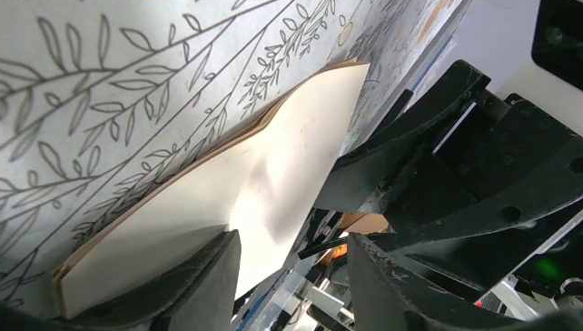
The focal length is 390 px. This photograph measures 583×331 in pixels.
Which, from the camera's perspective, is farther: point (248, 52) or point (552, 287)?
point (552, 287)

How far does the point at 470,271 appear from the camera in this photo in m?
0.184

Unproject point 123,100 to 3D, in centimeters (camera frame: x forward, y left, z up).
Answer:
(6.1, 2.6, 1.0)

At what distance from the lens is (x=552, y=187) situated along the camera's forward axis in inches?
6.22

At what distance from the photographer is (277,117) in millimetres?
121

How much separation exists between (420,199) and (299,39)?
0.146 m

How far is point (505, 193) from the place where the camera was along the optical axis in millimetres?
166

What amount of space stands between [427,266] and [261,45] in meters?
0.131

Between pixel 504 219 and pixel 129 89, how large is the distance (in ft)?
0.511

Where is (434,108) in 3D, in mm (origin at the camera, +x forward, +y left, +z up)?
(207, -76, 30)

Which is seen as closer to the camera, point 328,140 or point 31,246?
point 31,246

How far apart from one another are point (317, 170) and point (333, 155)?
0.011m

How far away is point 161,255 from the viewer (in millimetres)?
99

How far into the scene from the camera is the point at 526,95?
0.205m

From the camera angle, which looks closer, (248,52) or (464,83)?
(248,52)

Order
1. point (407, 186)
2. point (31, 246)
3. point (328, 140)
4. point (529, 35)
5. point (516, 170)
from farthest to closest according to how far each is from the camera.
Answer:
point (529, 35), point (407, 186), point (516, 170), point (328, 140), point (31, 246)

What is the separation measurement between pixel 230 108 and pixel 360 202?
146 mm

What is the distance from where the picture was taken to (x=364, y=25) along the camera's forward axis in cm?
15.6

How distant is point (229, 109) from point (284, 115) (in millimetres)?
33

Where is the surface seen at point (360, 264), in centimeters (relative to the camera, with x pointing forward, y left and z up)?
(11.2, -2.0, -2.9)

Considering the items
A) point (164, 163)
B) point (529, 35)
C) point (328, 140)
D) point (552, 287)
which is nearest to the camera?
point (164, 163)

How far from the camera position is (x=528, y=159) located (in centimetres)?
18.4

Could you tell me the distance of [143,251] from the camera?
0.090 metres
